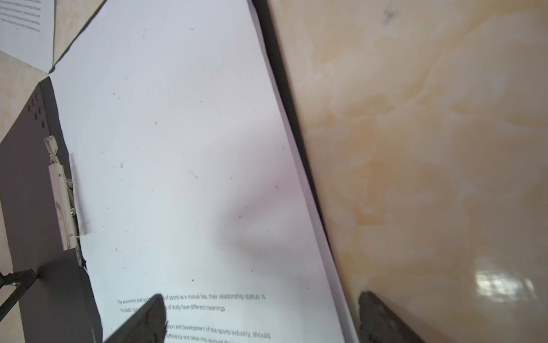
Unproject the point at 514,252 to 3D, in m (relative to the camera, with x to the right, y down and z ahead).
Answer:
(0.078, 0.025, 0.074)

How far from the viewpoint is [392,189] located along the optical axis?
0.089m

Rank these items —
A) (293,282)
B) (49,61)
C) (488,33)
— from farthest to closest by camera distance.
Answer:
(49,61) → (293,282) → (488,33)

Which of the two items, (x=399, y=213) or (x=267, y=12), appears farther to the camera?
(x=267, y=12)

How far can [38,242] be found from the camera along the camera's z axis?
249 millimetres

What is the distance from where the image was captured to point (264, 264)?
0.365ft

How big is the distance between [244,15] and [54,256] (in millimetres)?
308

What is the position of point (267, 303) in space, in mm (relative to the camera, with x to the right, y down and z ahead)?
(-4, 65, 111)

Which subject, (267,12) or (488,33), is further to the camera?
(267,12)

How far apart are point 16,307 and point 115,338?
1.502 ft

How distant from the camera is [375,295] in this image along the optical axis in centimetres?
8.8

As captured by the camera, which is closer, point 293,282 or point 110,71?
point 293,282

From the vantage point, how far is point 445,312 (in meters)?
0.083

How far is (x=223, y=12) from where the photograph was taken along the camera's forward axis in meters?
0.116

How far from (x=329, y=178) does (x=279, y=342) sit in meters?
0.083

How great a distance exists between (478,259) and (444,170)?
31 millimetres

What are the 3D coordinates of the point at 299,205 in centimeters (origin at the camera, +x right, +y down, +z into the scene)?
(1.2, 1.5, 10.4)

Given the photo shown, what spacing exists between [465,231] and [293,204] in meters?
0.063

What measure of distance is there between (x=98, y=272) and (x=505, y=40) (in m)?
0.283

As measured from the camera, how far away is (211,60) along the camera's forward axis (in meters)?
0.119

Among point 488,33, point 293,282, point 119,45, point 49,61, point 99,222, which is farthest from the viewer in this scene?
point 49,61

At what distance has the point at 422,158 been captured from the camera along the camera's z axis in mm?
84

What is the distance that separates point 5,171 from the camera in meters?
0.287
